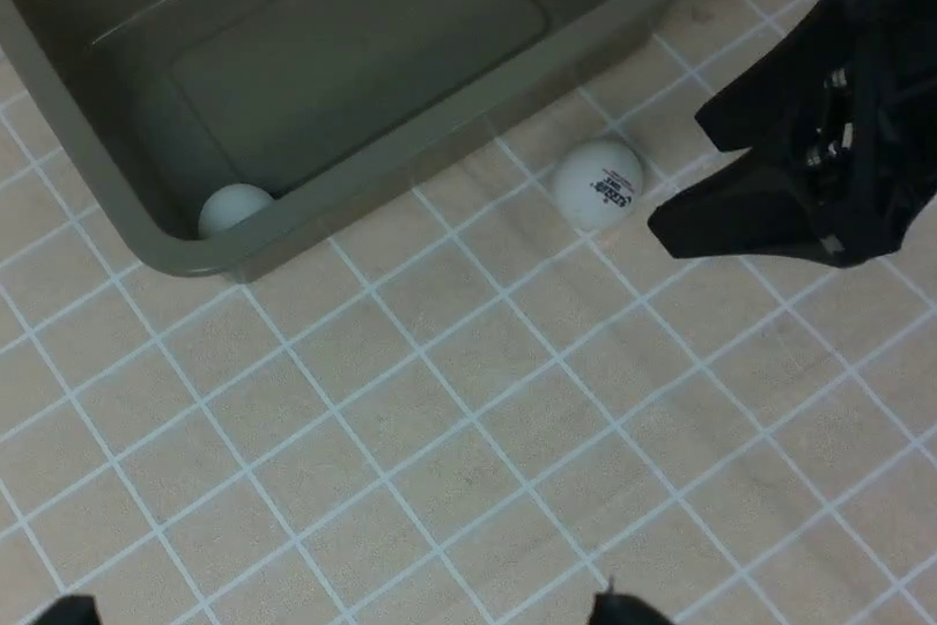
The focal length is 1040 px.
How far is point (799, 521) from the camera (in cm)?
44.4
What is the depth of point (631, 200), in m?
0.469
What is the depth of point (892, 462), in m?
0.450
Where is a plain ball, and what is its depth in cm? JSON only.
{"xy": [599, 170], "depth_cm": 46.3}
